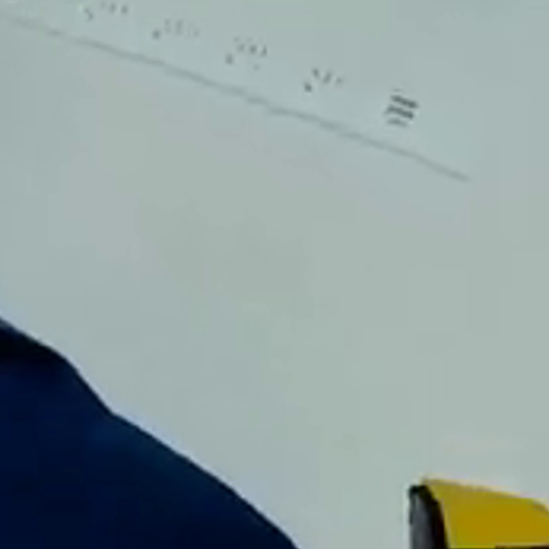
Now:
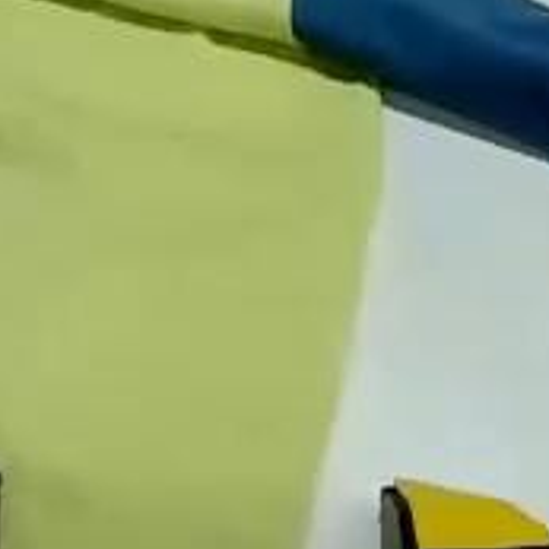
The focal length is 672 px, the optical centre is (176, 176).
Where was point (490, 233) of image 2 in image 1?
out of view
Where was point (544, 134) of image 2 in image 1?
out of view
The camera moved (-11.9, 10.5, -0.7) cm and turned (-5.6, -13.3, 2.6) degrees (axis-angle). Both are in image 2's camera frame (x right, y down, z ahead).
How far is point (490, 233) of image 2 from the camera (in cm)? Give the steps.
Same point in image 1: out of view, so can't triangulate
Depth by eye ≈ 16.3 cm
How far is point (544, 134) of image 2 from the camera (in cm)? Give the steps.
Same point in image 1: out of view, so can't triangulate
Depth by eye ≈ 17.6 cm
